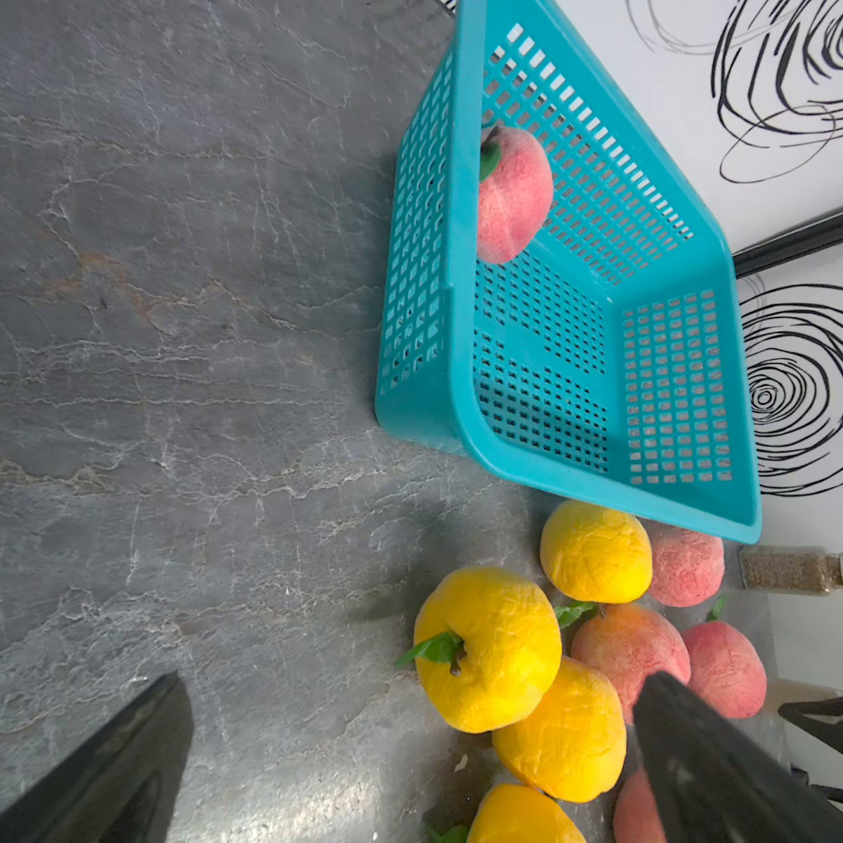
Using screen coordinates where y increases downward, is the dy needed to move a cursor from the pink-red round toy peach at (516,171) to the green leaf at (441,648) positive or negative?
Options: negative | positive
positive
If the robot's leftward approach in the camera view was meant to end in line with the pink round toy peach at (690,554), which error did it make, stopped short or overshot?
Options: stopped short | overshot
overshot
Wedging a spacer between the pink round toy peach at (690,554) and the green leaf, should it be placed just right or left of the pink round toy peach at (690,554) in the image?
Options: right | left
left
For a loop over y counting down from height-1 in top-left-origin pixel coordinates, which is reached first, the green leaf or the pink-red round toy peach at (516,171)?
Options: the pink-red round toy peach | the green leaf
the green leaf
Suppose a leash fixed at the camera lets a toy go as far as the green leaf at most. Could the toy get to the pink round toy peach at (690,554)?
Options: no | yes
no
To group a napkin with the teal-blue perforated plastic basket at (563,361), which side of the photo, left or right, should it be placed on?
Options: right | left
right
